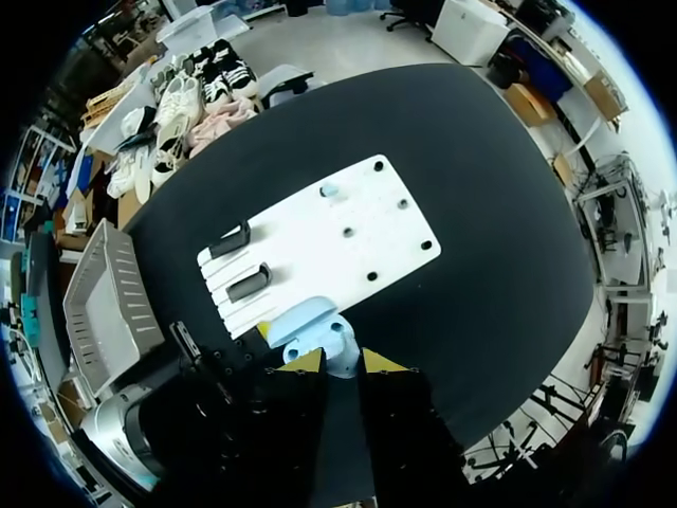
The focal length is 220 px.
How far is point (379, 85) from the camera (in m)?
0.297
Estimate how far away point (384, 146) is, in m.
0.287
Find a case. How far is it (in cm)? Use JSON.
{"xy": [315, 333], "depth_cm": 13.3}
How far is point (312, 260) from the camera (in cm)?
26.9
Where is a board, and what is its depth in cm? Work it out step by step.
Pixel: (318, 238)
Endpoints: (285, 198), (345, 308)
Apparent span = sqrt((345 - 285)**2 + (308 - 198)**2) = 125 px
True span ~ 16.0 cm
Depth = focal length * true span / apparent span = 220 * 16.0 / 125 = 28.2 cm
